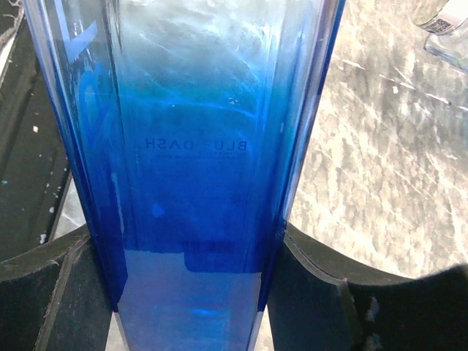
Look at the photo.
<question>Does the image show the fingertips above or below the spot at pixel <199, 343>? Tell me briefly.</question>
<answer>In the image, the fingertips are above the spot at pixel <199, 343>.</answer>
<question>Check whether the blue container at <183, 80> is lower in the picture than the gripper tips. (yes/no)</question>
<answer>No.</answer>
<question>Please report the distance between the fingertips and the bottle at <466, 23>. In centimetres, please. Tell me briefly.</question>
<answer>The bottle at <466, 23> sits 24.2 centimetres from the gripper's fingertips.</answer>
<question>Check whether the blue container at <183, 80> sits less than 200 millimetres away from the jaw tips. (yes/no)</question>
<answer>yes</answer>
